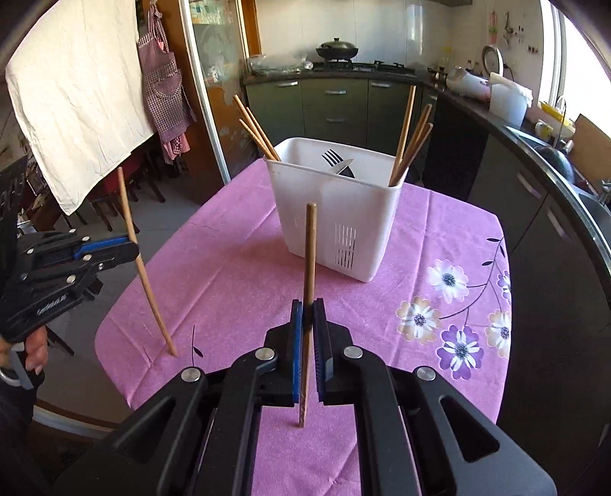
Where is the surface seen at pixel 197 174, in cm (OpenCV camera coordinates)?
(-71.2, -51.8, 141.4)

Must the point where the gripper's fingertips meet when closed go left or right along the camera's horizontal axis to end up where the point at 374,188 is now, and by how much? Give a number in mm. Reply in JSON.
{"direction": "right", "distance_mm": 59}

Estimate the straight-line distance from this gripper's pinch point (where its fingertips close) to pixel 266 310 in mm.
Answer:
177

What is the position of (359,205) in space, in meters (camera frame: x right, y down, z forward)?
(0.052, -0.043, 0.213)

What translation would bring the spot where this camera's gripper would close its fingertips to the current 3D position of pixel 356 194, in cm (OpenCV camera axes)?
(4.7, -8.8, 7.5)

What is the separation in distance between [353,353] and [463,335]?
0.842 feet

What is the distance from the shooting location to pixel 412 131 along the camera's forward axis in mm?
1476

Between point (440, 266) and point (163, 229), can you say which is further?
point (163, 229)

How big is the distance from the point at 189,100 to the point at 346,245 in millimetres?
1278

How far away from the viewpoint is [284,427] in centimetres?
19.9

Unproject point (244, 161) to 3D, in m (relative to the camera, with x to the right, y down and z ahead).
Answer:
(-0.440, -0.683, 1.646)

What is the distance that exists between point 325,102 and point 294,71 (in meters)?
0.337

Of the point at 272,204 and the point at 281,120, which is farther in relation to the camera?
the point at 281,120

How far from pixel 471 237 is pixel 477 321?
16.5cm

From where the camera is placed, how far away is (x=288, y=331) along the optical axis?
0.329 ft

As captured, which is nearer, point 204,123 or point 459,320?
point 459,320

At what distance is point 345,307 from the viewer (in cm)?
28.8

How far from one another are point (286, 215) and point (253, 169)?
0.302m

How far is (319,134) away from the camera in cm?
165.4

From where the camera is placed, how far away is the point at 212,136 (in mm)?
1138

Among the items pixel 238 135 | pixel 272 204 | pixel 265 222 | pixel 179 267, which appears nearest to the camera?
pixel 179 267

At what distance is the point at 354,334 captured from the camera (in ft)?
0.865

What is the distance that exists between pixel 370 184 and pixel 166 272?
341 millimetres

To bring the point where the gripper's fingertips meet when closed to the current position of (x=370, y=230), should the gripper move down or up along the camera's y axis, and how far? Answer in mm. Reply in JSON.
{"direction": "up", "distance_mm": 58}

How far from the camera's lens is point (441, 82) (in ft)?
3.809

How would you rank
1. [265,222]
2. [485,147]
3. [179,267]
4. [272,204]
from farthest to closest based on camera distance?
[485,147] > [272,204] > [265,222] > [179,267]

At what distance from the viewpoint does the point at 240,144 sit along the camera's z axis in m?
1.511
